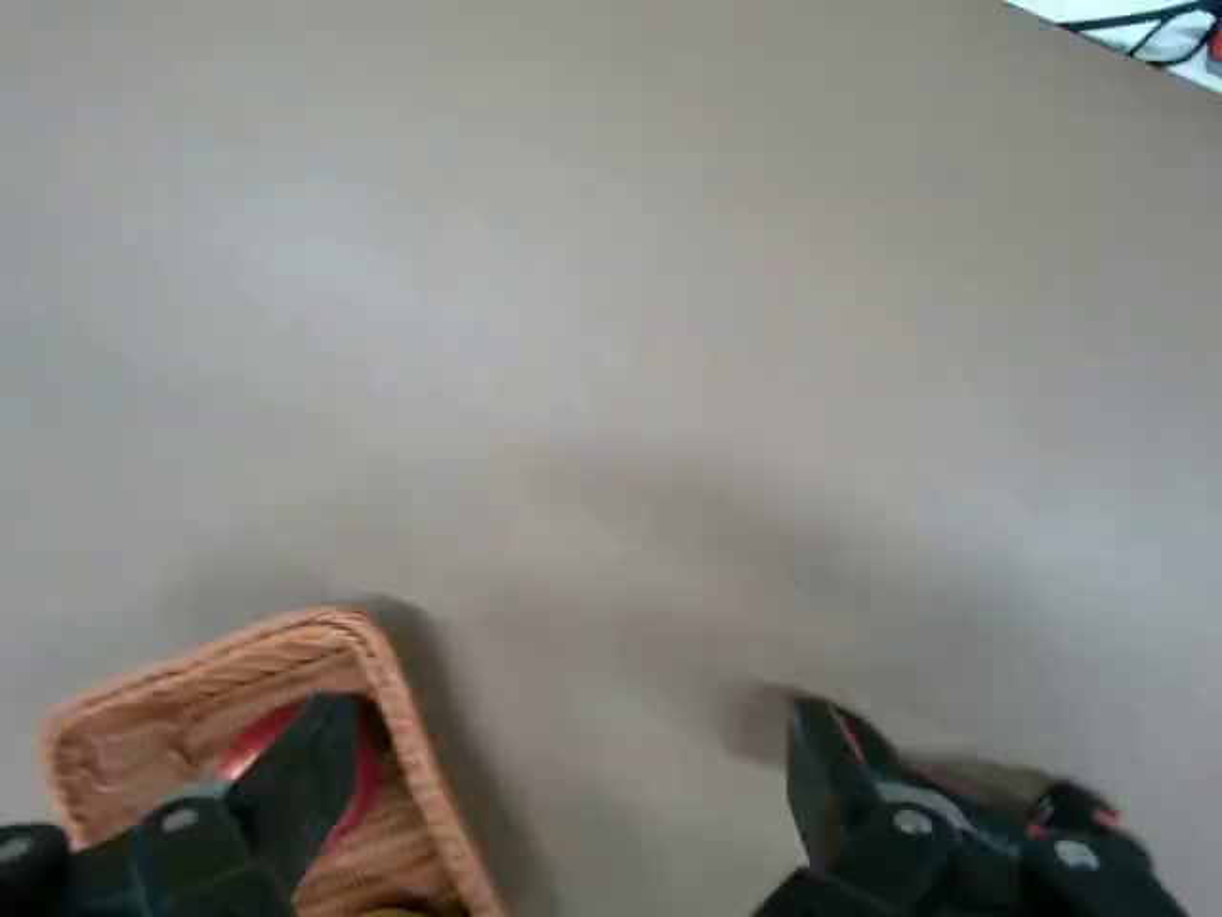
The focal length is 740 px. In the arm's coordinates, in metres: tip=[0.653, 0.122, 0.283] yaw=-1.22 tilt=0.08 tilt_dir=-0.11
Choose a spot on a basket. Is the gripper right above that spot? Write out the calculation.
Basket: at (142, 736)
Where the gripper would land: (591, 529)
Error right in the image ~ -0.255 m
Error up in the image ~ -0.114 m
Image right, in the arm's axes = (cos(yaw), sin(yaw)) = (cos(-1.22), sin(-1.22)) = (0.344, -0.939)
Image up, in the arm's axes = (-sin(yaw), cos(yaw)) = (0.939, 0.344)
Move = error right * image right + error up * image up = -0.255 * (0.344, -0.939) + (-0.114) * (0.939, 0.344) = (-0.195, 0.200) m
Goal = tip + move = (0.653, 0.122) + (-0.195, 0.200) = (0.458, 0.322) m
Length of the move = sqrt((-0.195)**2 + 0.200**2) = 0.279 m
Lined up (within 0.02 m)? 0.279 >= 0.02, so no
